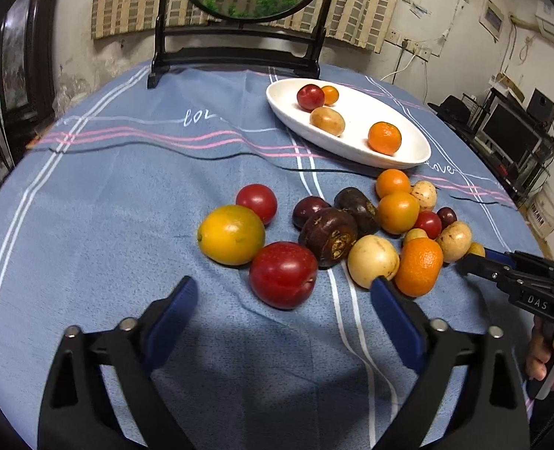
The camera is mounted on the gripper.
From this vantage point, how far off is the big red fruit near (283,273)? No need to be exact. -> The depth is 12 centimeters.
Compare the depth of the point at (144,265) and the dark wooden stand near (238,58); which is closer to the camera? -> The point at (144,265), by the look of it.
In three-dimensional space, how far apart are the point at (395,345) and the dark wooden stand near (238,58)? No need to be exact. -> Roughly 52 centimeters.
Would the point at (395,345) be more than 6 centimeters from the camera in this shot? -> Yes.
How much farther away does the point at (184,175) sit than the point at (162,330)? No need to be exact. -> 11 centimeters farther.
